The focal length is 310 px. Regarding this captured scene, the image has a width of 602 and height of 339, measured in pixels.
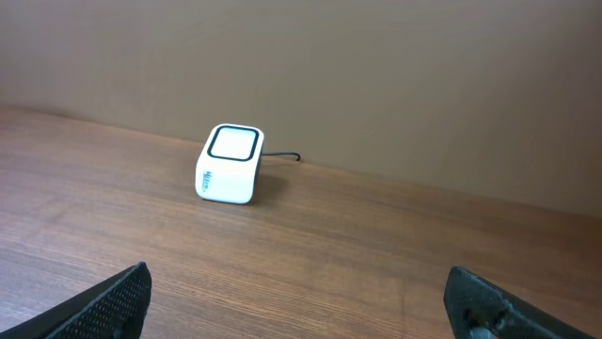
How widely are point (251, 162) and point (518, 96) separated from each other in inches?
18.23

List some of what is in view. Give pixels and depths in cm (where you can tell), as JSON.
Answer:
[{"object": "thin cable", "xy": [277, 153]}, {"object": "scanner", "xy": [230, 162], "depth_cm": 46.1}, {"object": "tabletop", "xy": [377, 264], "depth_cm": 38.7}]

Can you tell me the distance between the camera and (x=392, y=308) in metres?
0.326

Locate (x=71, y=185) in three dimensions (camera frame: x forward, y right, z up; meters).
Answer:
(0.465, -0.347, -0.025)

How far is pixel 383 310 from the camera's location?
32.2cm

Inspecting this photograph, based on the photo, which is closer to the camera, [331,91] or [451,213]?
[451,213]

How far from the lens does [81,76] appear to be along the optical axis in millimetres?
673

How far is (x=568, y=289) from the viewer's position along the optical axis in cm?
38.6

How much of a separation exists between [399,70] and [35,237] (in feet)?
1.899

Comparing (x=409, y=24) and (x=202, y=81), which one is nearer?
(x=409, y=24)

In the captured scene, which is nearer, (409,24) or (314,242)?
(314,242)

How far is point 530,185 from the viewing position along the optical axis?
1.878 feet

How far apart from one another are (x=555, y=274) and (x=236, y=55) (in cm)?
61.5

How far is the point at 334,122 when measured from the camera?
1.967ft

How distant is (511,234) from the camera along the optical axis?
1.590 ft

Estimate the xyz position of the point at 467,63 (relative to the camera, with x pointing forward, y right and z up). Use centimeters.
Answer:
(51.0, 28.5, 17.7)

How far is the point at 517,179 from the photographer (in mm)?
573

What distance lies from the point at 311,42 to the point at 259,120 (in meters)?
0.183
